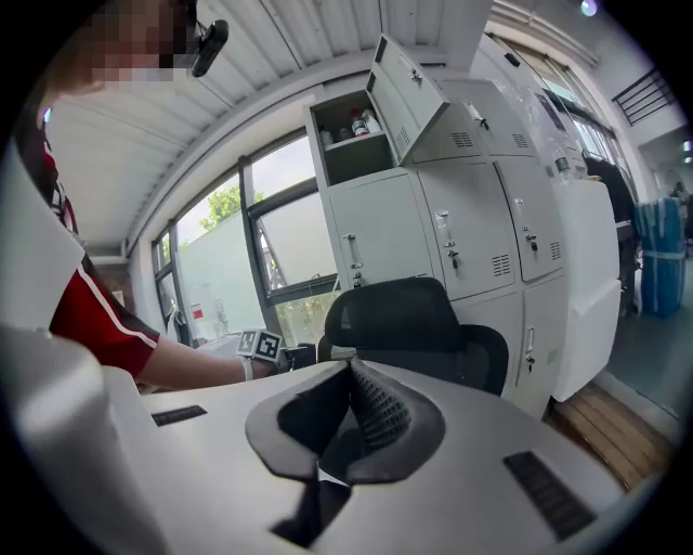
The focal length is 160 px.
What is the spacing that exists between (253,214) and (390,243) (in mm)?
1432

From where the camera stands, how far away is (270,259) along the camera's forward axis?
1454mm

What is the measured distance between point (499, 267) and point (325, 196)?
61.3 centimetres

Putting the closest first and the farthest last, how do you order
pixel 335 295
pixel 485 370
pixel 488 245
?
pixel 485 370 → pixel 488 245 → pixel 335 295

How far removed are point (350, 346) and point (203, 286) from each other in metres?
1.27

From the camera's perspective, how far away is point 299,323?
56.89 inches

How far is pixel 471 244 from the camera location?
1.400ft

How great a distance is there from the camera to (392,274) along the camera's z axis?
0.48m

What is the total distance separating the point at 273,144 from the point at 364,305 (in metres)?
1.87

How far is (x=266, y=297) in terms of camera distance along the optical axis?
1.40 metres

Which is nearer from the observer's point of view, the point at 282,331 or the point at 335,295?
the point at 335,295

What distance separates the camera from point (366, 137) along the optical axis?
1.670ft

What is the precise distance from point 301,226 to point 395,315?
126.4 cm

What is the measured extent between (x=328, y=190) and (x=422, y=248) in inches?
13.97

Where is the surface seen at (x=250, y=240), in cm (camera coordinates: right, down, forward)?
(-89.5, -37.3, 134.8)

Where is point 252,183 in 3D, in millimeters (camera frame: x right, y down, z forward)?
(-994, -1009, 1416)

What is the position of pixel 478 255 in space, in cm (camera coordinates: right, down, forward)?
(39.8, -7.9, 42.5)

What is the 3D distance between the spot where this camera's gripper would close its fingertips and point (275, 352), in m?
0.32

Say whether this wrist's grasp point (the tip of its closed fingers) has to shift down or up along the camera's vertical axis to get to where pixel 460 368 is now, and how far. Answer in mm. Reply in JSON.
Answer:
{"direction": "down", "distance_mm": 141}

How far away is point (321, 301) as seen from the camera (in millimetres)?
1372

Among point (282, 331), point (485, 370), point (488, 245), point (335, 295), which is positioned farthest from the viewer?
point (282, 331)

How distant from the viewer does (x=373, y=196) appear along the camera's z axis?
0.47 meters

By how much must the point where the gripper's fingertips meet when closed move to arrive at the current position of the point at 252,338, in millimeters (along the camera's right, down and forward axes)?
(-214, 81, 230)

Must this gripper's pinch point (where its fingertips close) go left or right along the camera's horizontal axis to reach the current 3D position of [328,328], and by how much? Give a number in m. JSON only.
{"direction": "left", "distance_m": 0.050}

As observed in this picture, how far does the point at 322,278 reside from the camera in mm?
1248

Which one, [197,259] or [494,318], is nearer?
[494,318]
